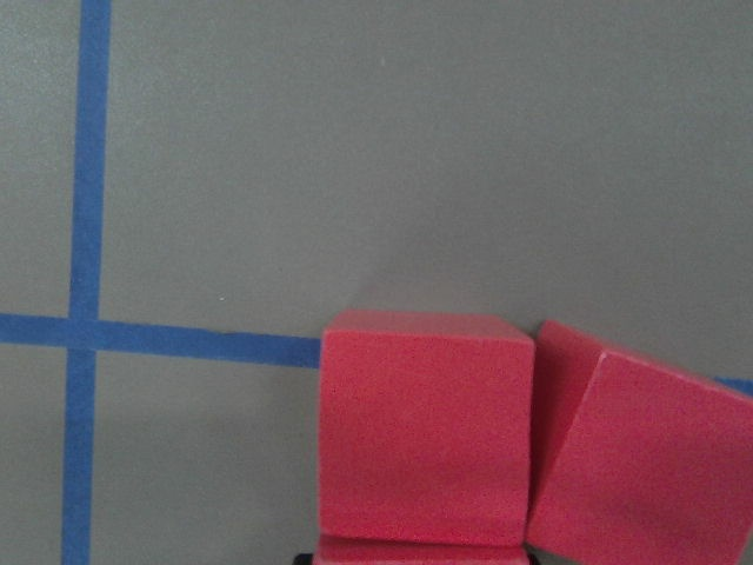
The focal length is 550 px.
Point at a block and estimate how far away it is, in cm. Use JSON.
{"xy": [425, 399], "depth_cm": 13.0}
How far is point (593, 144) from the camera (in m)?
0.174
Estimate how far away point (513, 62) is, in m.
0.173
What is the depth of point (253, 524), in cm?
18.5
